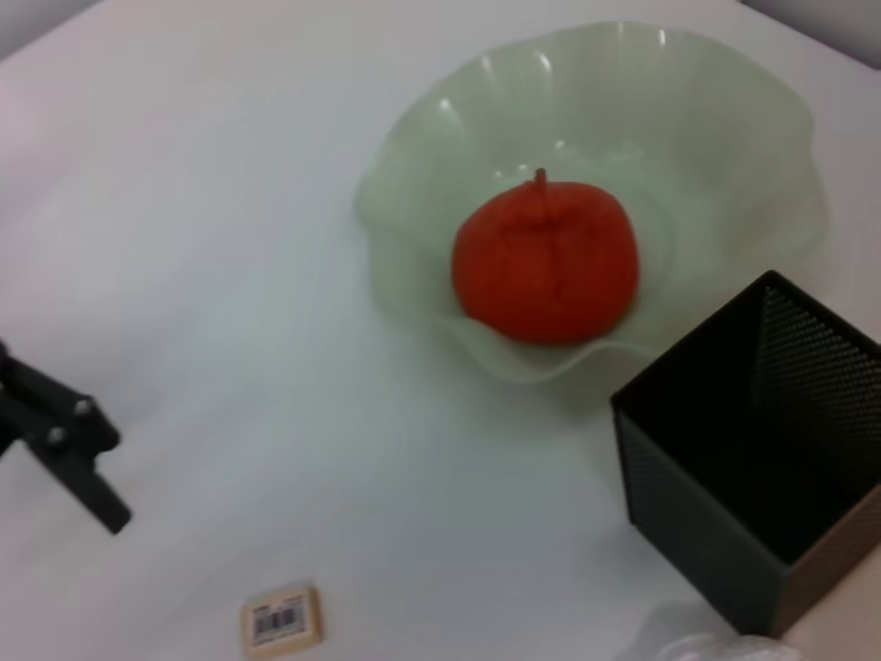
the object near column 547, row 263 how wide
[millimetres] Roughly is fine.
88 mm

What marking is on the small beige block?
A barcode

If you measured straight from the object near column 282, row 621 to the object near column 547, row 263 with a ruler, what would you get? [millimetres] Roughly is fine.
192 mm

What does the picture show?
A white surface holds a pale-green wavy-edged bowl with a red, rounded object in it, a black mesh container and a small beige block, with a black gripper part at the left edge.

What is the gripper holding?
Nothing visible

